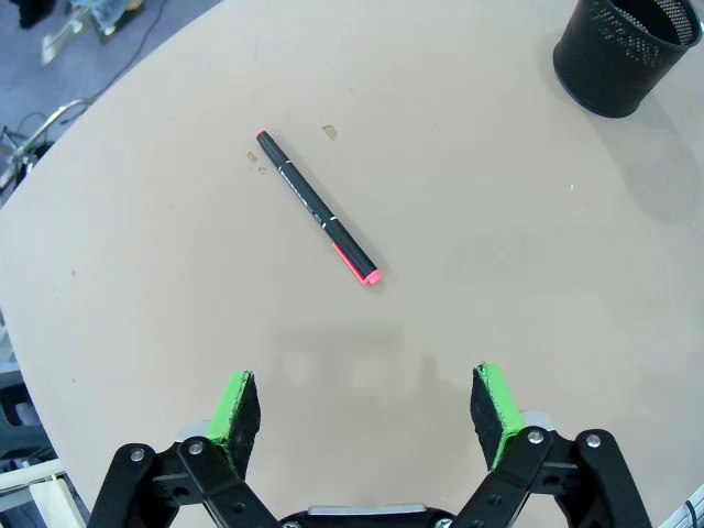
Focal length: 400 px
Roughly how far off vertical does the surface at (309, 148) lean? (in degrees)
90

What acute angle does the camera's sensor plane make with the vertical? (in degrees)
79

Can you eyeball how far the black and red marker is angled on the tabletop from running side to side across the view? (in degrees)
52

